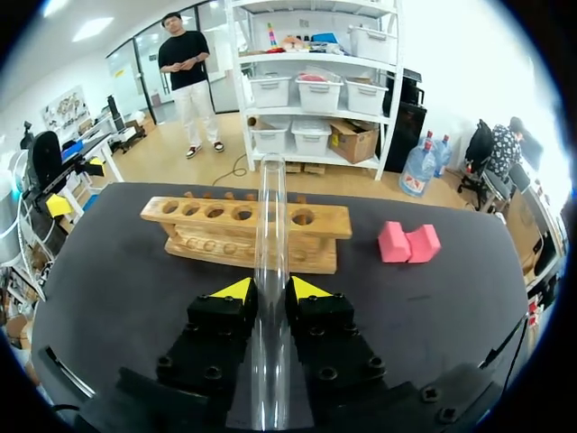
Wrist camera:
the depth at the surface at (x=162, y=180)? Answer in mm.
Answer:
Around 1737 mm
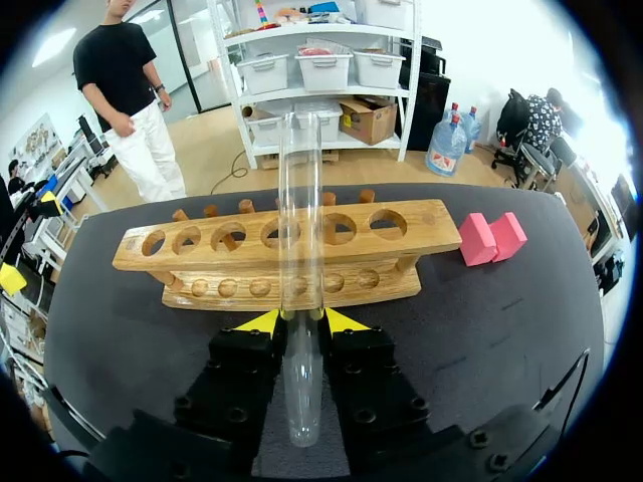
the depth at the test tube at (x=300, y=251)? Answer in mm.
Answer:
Around 95 mm
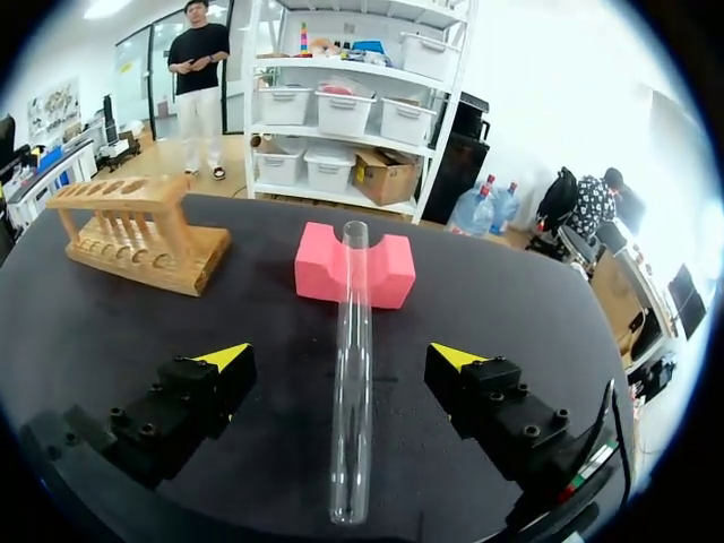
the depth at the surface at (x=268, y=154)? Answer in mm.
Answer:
Around 1288 mm
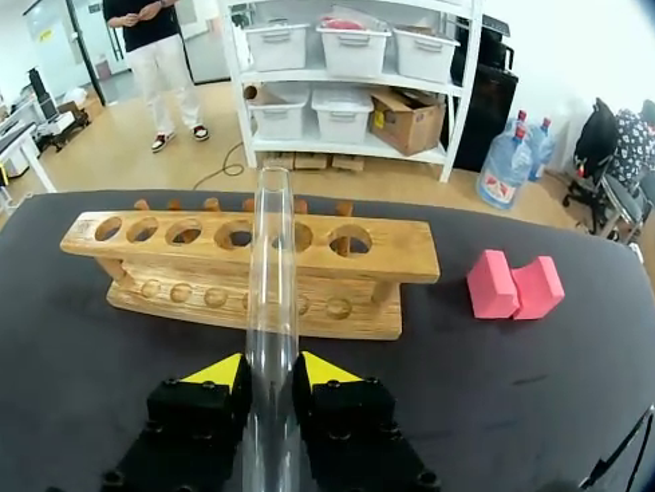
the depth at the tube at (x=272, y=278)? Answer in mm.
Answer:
Around 116 mm
